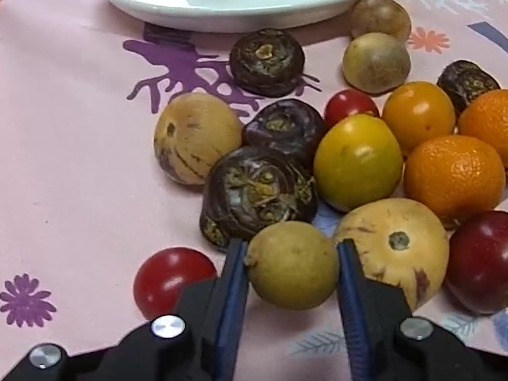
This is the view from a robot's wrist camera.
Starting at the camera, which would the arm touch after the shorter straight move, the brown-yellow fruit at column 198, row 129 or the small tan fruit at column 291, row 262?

The small tan fruit

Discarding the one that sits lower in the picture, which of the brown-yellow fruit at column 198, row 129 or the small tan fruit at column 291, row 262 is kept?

The brown-yellow fruit

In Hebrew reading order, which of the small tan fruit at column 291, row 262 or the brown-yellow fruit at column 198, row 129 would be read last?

The brown-yellow fruit

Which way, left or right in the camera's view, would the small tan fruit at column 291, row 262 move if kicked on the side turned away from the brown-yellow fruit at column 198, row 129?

Left

